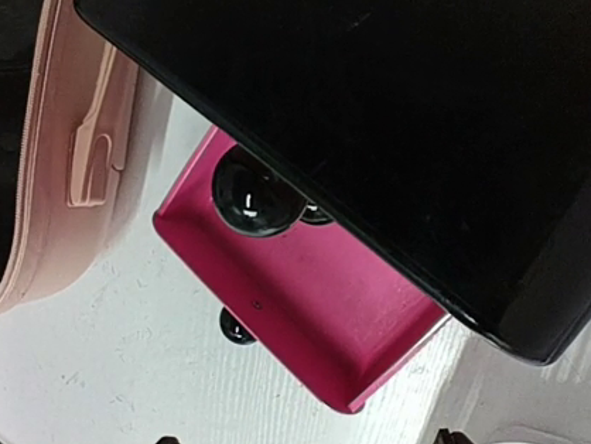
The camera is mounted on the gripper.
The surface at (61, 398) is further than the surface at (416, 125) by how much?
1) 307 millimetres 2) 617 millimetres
1
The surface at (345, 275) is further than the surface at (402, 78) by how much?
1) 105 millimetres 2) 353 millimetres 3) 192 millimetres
3
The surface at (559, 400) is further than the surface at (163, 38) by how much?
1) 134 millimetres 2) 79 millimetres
1
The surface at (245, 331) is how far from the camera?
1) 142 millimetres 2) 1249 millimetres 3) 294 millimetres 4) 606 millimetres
3
